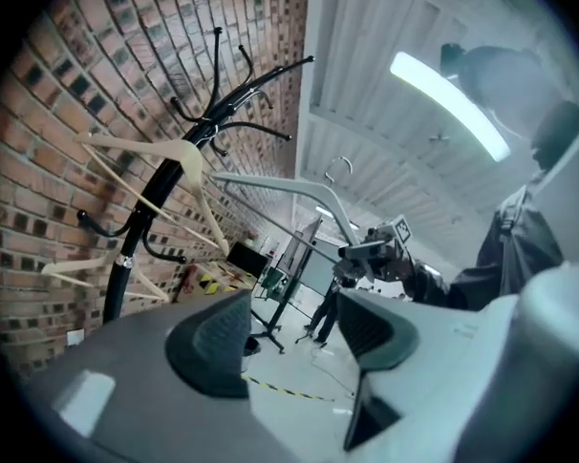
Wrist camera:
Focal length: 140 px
How far off is point (x=333, y=135) from whoever took this picture in meters?

1.74 m

Which lies at a shorter distance from the camera: point (x=176, y=239) or point (x=409, y=153)?

point (x=176, y=239)

Checking: how far is point (x=326, y=291) from my camera right now in meters?

2.33 m

Which is at less depth: point (x=166, y=275) or point (x=413, y=189)?

point (x=166, y=275)

